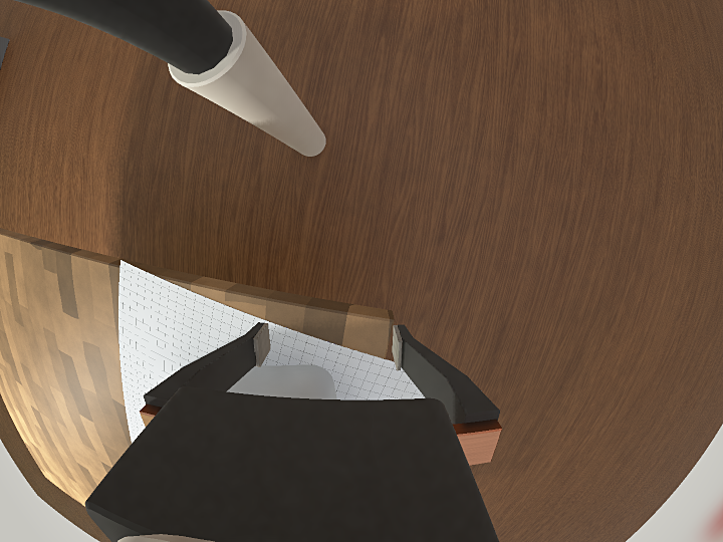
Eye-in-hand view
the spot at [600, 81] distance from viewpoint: 0.746 metres
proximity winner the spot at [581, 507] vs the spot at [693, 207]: The spot at [693, 207]
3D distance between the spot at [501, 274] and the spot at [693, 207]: 1.217 metres
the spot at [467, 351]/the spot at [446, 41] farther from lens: The spot at [467, 351]
